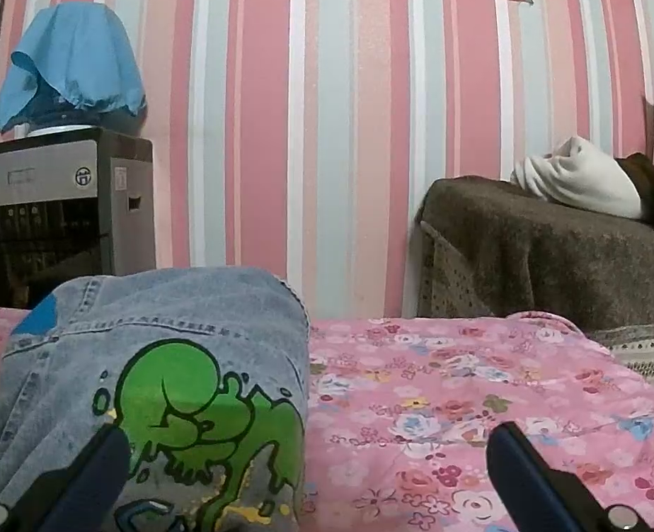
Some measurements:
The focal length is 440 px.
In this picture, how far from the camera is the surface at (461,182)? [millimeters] approximately 915 millimeters
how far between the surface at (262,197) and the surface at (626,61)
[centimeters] approximately 113.6 centimeters
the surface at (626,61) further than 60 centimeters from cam yes
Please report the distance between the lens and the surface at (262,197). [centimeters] approximately 101.0 centimeters
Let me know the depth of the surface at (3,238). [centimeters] approximately 67.8 centimeters
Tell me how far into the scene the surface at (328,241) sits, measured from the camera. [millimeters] approximately 1037 millimeters
